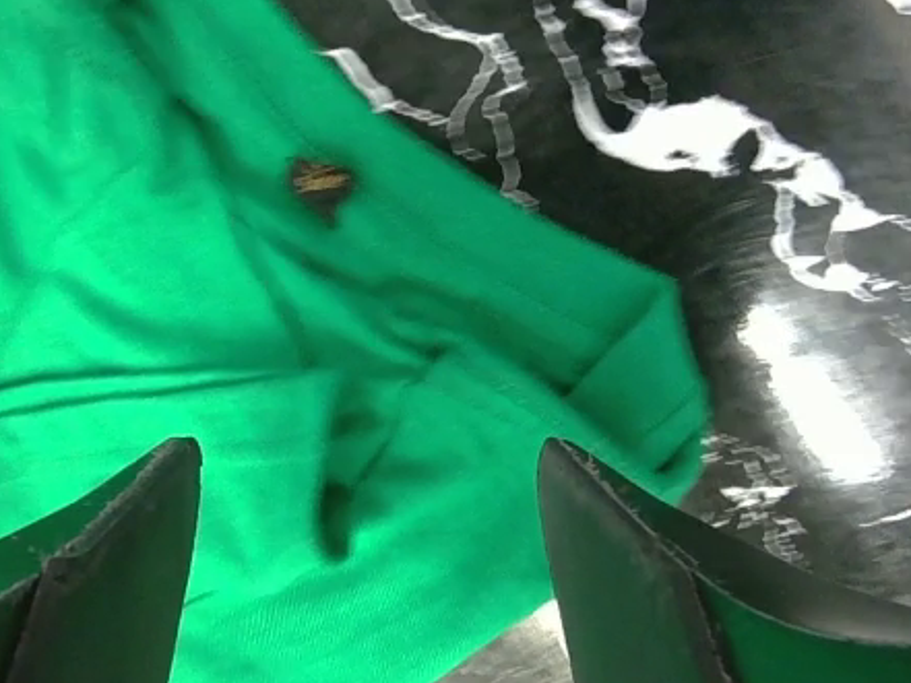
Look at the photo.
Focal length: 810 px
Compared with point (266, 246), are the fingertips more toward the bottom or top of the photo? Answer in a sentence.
The fingertips are closer to the bottom edge than point (266, 246).
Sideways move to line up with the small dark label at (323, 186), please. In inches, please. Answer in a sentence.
Relative to the jaws, the side-to-side position of the small dark label at (323, 186) is 0.4 in left.
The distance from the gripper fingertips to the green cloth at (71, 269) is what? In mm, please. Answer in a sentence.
The green cloth at (71, 269) lies roughly 111 mm from the fingertips.
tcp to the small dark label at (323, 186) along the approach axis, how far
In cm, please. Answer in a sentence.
The remaining forward travel before the fingers are even with the small dark label at (323, 186) is 6.8 cm.
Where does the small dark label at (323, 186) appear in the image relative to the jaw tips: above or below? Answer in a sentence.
The small dark label at (323, 186) appears above the jaw tips in the image.
